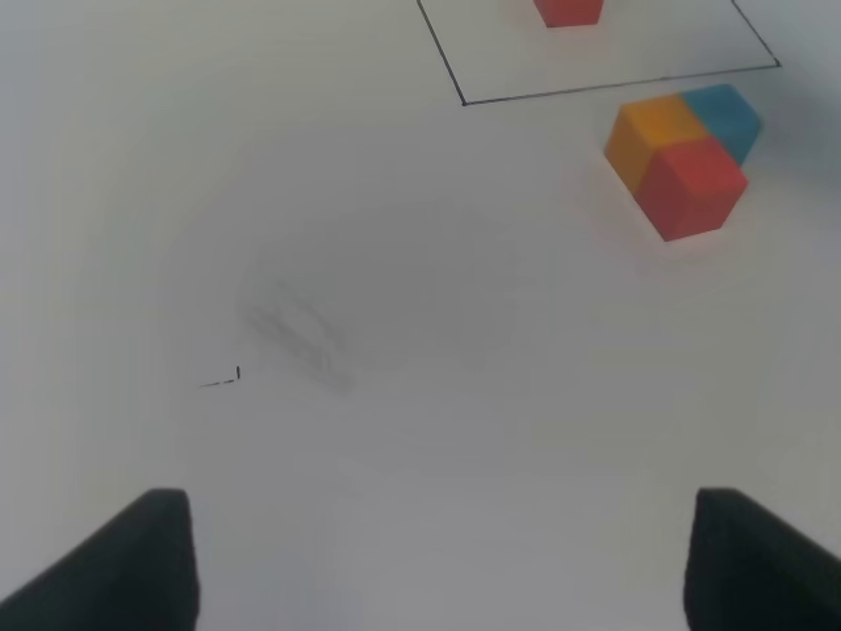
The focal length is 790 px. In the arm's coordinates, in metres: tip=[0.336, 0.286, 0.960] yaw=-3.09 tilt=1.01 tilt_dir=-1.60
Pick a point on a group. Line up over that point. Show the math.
Group: at (677, 150)
Spot straight below the gripper: below the picture
Gap right in the picture ≈ 0.158 m
Gap up in the picture ≈ 0.278 m
Picture right, in the arm's axes = (cos(yaw), sin(yaw)) = (cos(-3.09), sin(-3.09)) = (-0.999, -0.052)
Picture up, in the arm's axes = (-sin(yaw), cos(yaw)) = (0.052, -0.999)
Move = gap right * picture right + gap up * picture up = 0.158 * (-0.999, -0.052) + 0.278 * (0.052, -0.999) = (-0.143, -0.286) m
New position = tip + move = (0.336, 0.286) + (-0.143, -0.286) = (0.193, 0.000) m
Length of the move = sqrt((-0.143)^2 + (-0.286)^2) = 0.320 m
Lined up already (within 0.02 m)? 0.320 >= 0.02, so no
